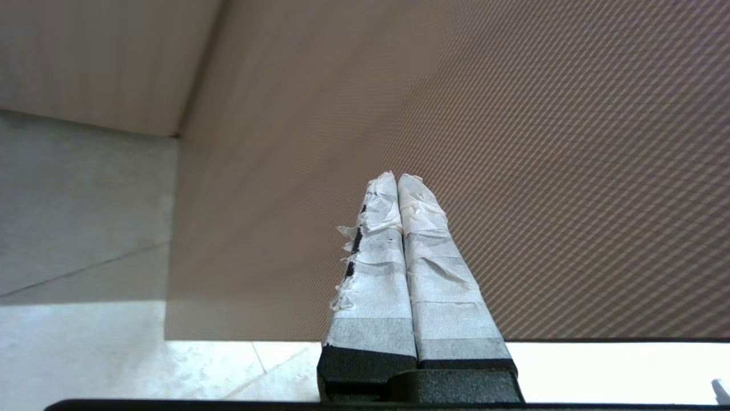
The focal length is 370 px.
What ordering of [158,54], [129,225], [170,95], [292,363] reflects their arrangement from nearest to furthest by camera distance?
1. [158,54]
2. [170,95]
3. [129,225]
4. [292,363]

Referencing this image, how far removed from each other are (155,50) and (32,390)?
22.47 inches

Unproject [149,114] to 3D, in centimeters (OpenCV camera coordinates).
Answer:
(-40.3, -17.7, 68.9)

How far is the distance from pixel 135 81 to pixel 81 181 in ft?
0.849

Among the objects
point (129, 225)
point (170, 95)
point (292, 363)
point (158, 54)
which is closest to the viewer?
point (158, 54)

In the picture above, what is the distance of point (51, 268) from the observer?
644 mm

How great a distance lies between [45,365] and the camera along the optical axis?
0.602 m

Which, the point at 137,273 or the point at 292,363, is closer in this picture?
the point at 137,273

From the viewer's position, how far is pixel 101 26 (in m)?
0.482

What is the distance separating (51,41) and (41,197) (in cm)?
30.9

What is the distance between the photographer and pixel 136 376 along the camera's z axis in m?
0.665

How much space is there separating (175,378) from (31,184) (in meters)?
0.443

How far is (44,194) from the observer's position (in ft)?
2.195

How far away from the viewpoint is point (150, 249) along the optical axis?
74.0cm

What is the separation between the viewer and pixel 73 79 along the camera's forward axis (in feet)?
1.901

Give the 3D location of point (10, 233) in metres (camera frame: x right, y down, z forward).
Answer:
(-0.607, 0.042, 0.627)

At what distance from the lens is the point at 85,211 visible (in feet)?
2.287

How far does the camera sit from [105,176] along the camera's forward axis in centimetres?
73.4

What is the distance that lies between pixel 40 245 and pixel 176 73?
1.300 ft

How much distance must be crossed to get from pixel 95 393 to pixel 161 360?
0.351 feet

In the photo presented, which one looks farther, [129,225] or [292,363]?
[292,363]

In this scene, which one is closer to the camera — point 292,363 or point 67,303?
point 67,303

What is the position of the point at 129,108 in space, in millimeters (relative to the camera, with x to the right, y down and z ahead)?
(-426, -182, 664)
